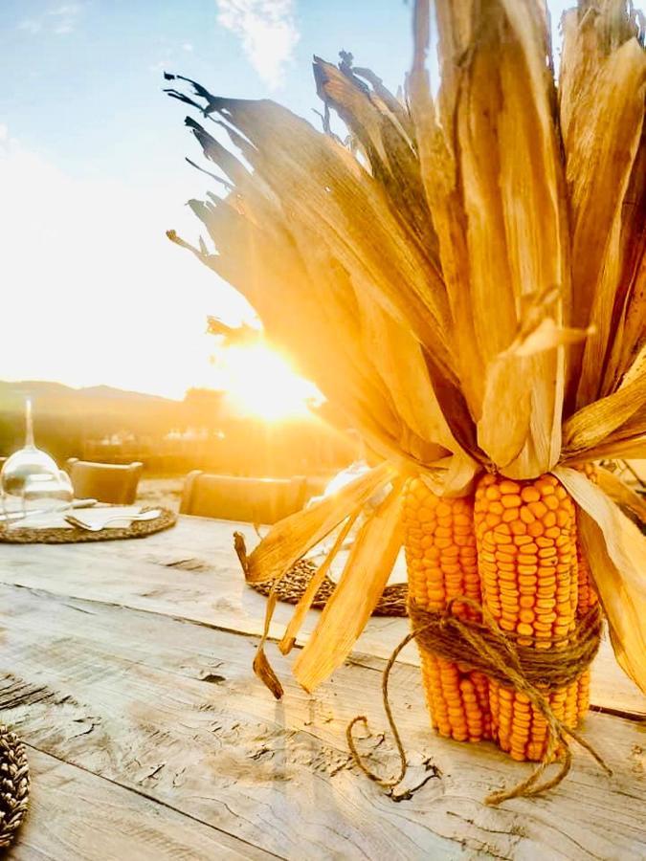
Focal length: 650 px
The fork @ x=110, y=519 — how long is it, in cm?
18.0

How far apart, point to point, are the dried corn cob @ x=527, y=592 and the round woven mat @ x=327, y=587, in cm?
44.4

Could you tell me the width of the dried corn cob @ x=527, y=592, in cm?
5.6

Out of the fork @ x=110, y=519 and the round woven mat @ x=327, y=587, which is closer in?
round woven mat

